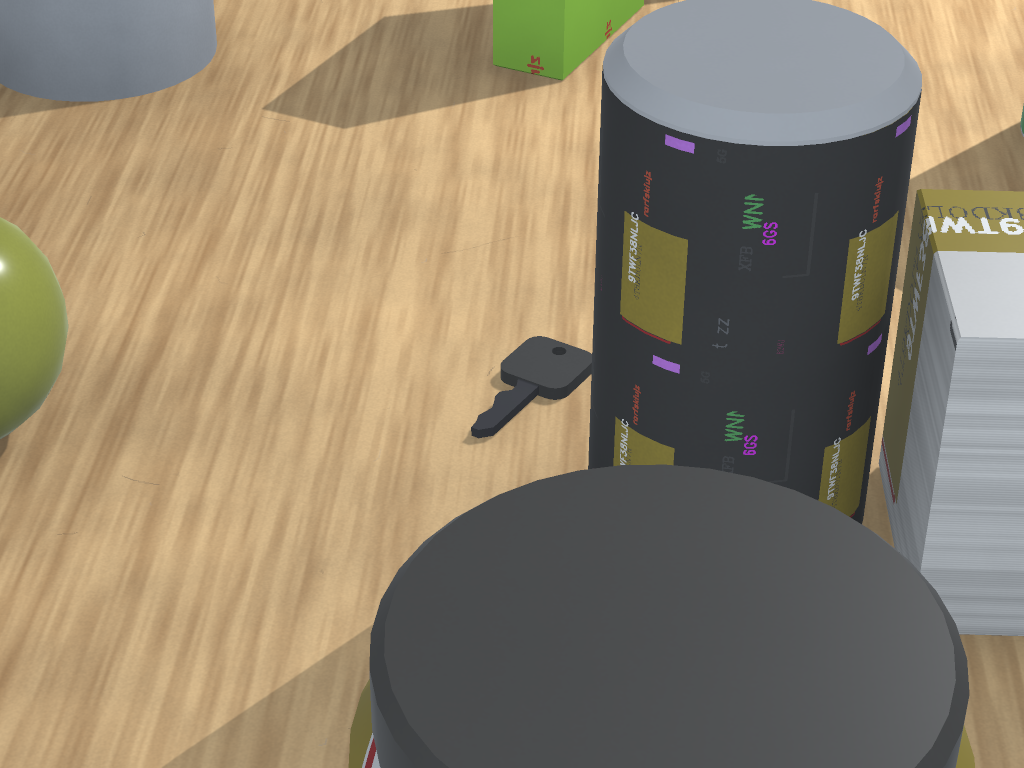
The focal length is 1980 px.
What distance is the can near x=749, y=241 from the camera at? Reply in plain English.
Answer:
Seen from the camera, the can near x=749, y=241 lies at a depth of 397 millimeters.
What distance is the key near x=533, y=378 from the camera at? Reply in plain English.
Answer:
Seen from the camera, the key near x=533, y=378 lies at a depth of 519 millimeters.
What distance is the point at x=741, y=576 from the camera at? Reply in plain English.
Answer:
Seen from the camera, the point at x=741, y=576 lies at a depth of 271 millimeters.
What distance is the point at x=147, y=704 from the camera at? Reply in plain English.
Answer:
Seen from the camera, the point at x=147, y=704 lies at a depth of 423 millimeters.
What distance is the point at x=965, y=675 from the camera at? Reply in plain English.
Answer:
Seen from the camera, the point at x=965, y=675 lies at a depth of 257 millimeters.
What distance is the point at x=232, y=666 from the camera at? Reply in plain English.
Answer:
Seen from the camera, the point at x=232, y=666 lies at a depth of 433 millimeters.
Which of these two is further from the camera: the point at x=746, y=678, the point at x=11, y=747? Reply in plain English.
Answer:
Between the point at x=746, y=678 and the point at x=11, y=747, the one lying at greater depth is the point at x=11, y=747.
